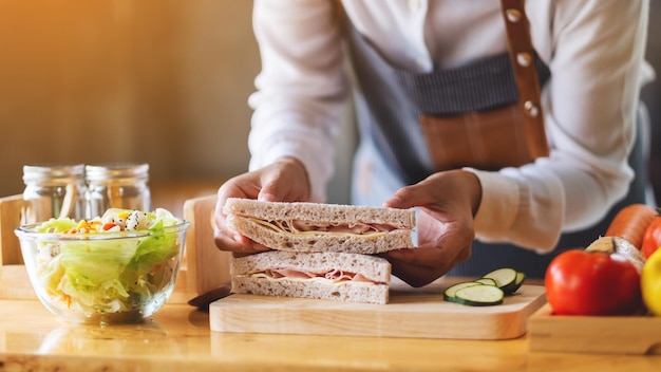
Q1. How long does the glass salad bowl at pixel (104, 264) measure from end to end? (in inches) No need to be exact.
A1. 5 inches end to end.

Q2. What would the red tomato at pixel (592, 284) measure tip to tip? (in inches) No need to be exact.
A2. Roughly 3 inches at its longest.

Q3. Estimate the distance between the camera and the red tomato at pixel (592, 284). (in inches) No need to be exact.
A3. Looks like 43 inches.

